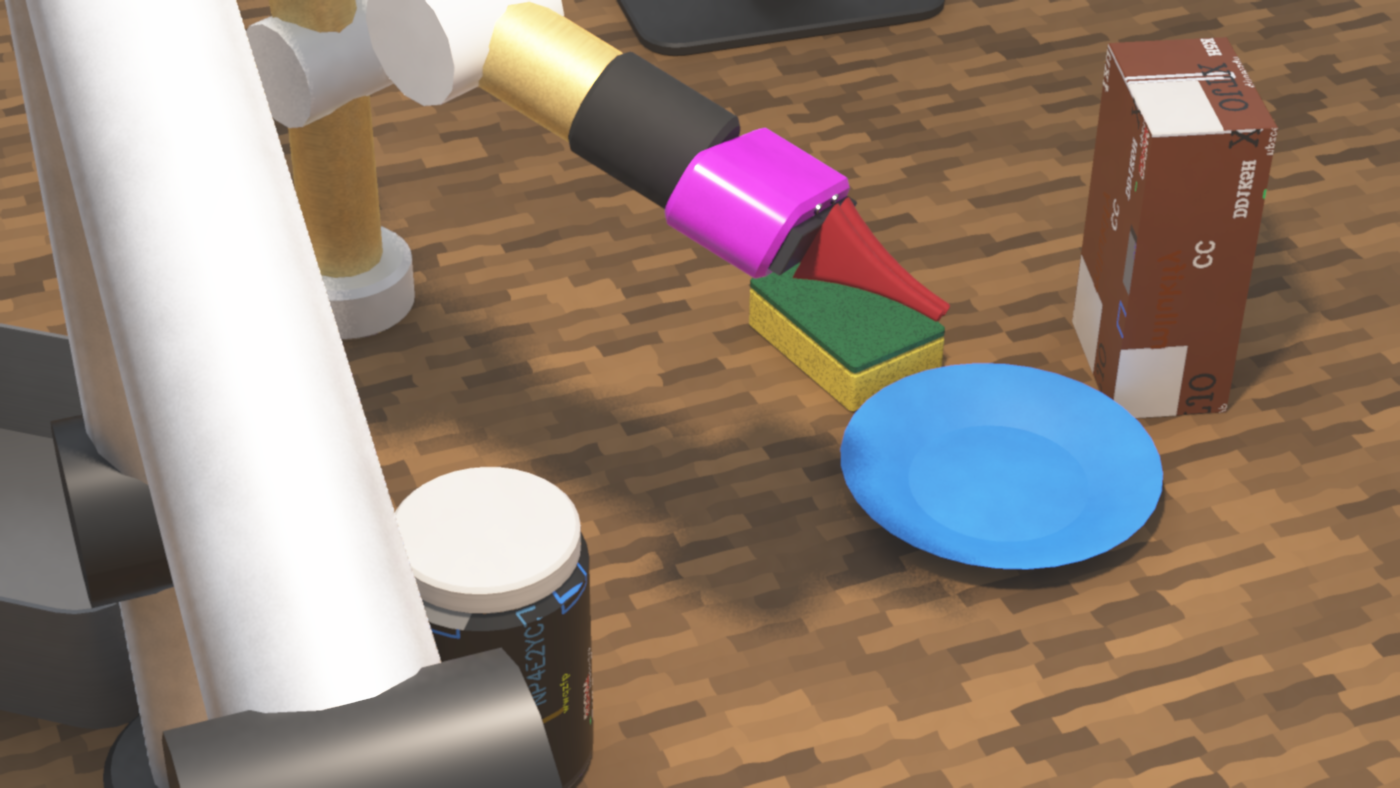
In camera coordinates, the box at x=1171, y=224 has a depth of 127 centimeters.
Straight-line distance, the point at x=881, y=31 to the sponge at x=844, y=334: 40 centimeters.
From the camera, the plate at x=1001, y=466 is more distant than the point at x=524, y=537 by 25 centimeters.
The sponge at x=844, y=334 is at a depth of 135 centimeters.
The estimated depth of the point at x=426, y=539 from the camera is 105 centimeters.
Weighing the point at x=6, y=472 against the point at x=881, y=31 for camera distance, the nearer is the point at x=6, y=472.
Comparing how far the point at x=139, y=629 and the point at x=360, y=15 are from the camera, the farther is the point at x=360, y=15.
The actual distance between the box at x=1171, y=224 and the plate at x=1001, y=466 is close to 16 centimeters.
